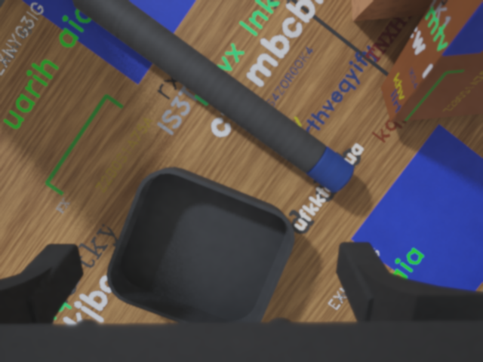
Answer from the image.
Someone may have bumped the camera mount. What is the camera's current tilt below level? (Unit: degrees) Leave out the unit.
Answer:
84
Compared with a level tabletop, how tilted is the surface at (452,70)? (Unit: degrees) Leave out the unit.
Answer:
63
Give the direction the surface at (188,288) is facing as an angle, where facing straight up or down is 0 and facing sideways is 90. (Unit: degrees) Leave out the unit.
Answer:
0
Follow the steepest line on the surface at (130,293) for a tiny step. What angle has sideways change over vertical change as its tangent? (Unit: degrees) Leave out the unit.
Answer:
0
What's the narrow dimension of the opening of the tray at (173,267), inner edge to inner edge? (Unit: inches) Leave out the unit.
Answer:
2.1
